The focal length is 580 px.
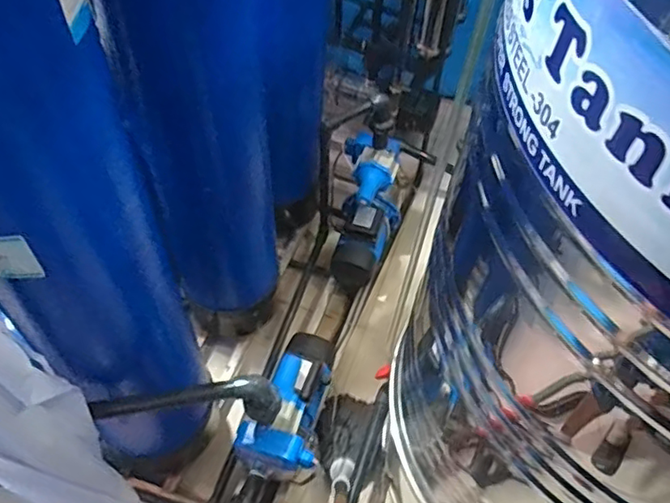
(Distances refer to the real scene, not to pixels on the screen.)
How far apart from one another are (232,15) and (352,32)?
107.0 cm

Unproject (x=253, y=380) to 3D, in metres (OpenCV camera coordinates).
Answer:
(-0.147, 0.234, 1.073)

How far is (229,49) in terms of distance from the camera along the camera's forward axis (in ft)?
3.405

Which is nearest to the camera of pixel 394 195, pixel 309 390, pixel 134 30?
pixel 134 30

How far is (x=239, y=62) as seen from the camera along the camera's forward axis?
106.3 cm

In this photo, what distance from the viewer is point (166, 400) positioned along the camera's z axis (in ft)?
3.412

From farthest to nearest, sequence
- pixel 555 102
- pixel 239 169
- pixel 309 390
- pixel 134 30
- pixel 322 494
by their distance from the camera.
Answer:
1. pixel 322 494
2. pixel 309 390
3. pixel 239 169
4. pixel 134 30
5. pixel 555 102

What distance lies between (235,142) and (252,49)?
0.190 metres

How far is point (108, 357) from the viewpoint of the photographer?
0.983 metres

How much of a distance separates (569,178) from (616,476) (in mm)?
597

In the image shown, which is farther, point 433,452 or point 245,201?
point 245,201

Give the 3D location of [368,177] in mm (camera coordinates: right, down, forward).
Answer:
(94, -208, 1639)

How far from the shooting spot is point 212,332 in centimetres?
179.5

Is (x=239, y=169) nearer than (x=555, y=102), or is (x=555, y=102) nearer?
(x=555, y=102)

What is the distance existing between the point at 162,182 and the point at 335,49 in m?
1.343

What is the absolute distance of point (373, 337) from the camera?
5.936 feet

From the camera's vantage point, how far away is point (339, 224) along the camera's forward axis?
5.489ft

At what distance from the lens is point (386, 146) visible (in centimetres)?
162.9

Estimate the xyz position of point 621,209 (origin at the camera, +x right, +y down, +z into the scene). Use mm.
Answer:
(201, -29, 398)

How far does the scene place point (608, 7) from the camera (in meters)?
0.357

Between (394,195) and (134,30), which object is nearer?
(134,30)

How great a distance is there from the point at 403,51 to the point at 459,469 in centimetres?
124.9

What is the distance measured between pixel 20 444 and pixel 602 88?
2.777 ft
